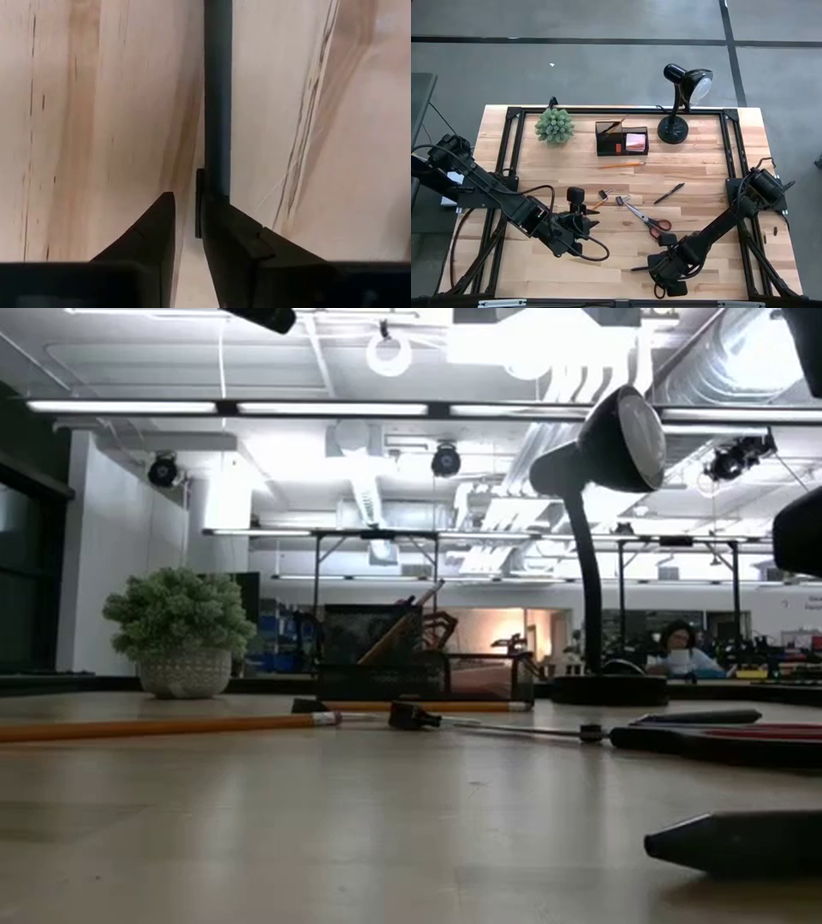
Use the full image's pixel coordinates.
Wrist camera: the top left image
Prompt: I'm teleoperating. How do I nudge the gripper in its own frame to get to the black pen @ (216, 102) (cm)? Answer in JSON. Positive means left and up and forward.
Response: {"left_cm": -0.7, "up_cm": 3.8, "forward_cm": 0.2}

